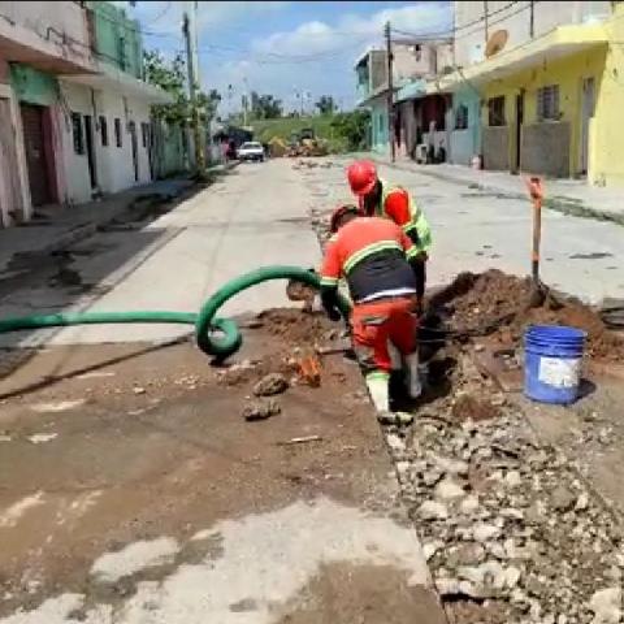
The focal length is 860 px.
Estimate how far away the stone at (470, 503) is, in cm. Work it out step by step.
Edge pixels: (459, 506), (479, 506)
Physical span ≈ 9.4 cm
Apparent span = 479 - 459 = 20 px
Depth = focal length · physical span / apparent span = 860 · 9.4 / 20 = 404.2 cm
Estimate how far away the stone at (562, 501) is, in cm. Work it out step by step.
Edge pixels: (550, 499), (576, 499)
Physical span ≈ 12.0 cm
Apparent span = 576 - 550 = 26 px
Depth = focal length · physical span / apparent span = 860 · 12.0 / 26 = 396.9 cm
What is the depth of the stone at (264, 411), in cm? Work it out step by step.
Edge pixels: (242, 414), (280, 407)
Physical span ≈ 23.8 cm
Apparent span = √((280 - 242)² + (414 - 407)²) = 39 px
Depth = focal length · physical span / apparent span = 860 · 23.8 / 39 = 524.8 cm
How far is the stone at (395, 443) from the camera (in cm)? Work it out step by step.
Edge pixels: (386, 434), (404, 450)
Physical span ≈ 13.7 cm
Apparent span = √((404 - 386)² + (450 - 434)²) = 24 px
Depth = focal length · physical span / apparent span = 860 · 13.7 / 24 = 490.9 cm
